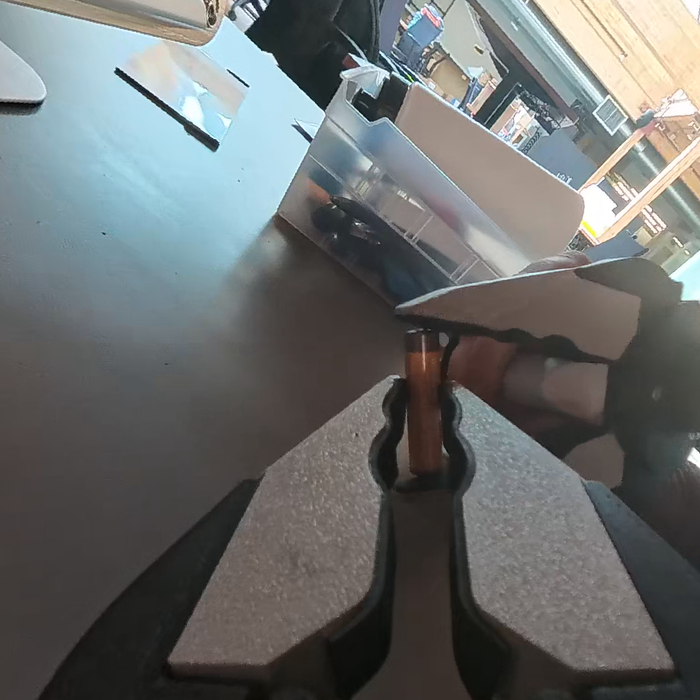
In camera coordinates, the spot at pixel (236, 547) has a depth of 0.08 meters.
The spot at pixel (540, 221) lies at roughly 0.47 meters from the camera.
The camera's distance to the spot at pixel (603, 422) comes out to 0.19 meters.
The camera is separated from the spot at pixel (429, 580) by 0.22 meters.
